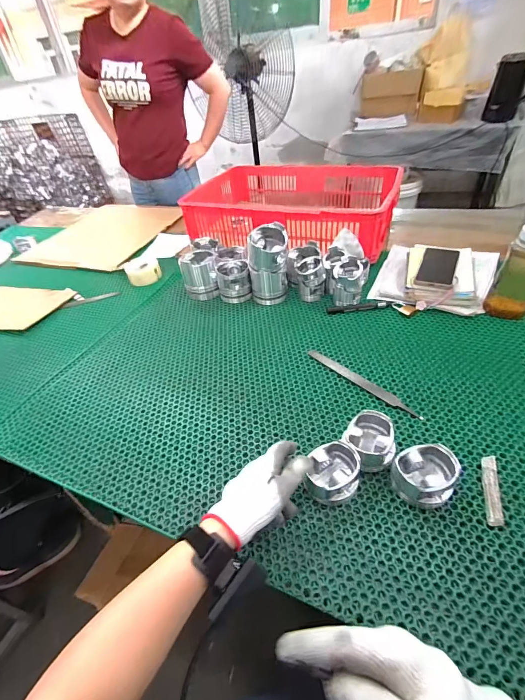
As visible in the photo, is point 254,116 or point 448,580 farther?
point 254,116

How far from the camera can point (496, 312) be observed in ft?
2.33

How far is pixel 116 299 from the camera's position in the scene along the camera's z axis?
921 mm

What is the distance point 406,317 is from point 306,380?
0.29 meters

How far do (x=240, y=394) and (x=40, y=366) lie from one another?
0.46 m

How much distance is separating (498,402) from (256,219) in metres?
0.74

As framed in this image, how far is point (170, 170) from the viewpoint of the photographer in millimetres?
1402

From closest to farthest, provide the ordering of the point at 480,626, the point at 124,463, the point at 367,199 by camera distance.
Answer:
1. the point at 480,626
2. the point at 124,463
3. the point at 367,199

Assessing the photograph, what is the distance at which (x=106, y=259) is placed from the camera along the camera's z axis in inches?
57.40

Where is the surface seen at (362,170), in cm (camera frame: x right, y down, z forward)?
(33.0, -58.3, 113.7)

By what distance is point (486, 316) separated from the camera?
0.71 metres

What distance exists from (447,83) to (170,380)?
2573 millimetres

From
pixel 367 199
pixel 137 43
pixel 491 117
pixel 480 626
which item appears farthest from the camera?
pixel 367 199

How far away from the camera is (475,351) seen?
0.63 m

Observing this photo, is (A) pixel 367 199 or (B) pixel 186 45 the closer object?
(B) pixel 186 45

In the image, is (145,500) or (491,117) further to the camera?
(491,117)

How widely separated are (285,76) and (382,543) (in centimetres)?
223.2

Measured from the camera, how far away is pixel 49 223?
1548 millimetres

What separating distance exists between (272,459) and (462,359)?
0.43 m

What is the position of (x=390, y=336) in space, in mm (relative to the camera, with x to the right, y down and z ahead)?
(265, -24, 693)

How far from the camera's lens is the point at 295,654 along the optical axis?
20.1 centimetres

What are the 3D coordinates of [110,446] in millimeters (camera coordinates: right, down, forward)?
(-256, 164, 542)

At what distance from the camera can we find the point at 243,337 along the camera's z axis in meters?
0.73
